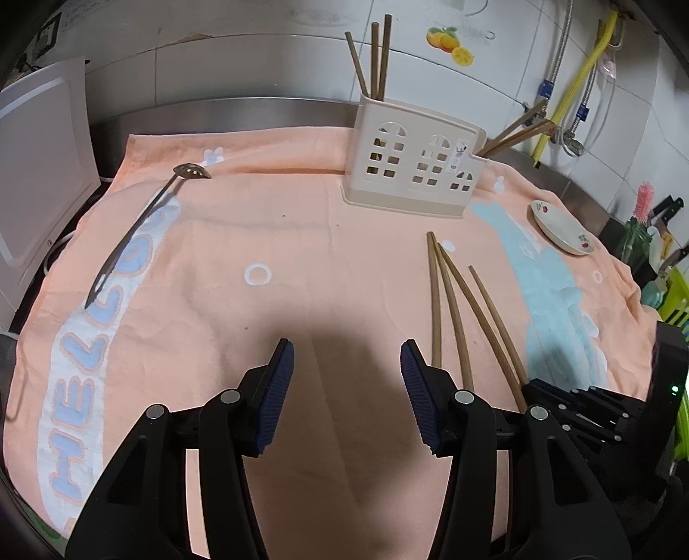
**Question:** Find the distance between the spot at pixel 342,254 and the camera.
**Answer:** 27.0 centimetres

**Question:** How much further from the lens than the spot at pixel 554,389 is the spot at pixel 556,191?
**Answer:** 36.3 centimetres

**Question:** Which is closer to where the photo was taken from, the spot at pixel 432,279 or the spot at pixel 238,170?
**Answer:** the spot at pixel 432,279

**Question:** Which sits further from the lens, the spot at pixel 448,113 or the spot at pixel 212,334?
**Answer:** the spot at pixel 448,113

**Question:** Next, the distance between the spot at pixel 238,170 and the spot at pixel 342,254.
**Answer:** 21.7 centimetres

**Question:** Can you measure the spot at pixel 212,334 to the spot at pixel 556,191?
**Answer:** 81.0 centimetres

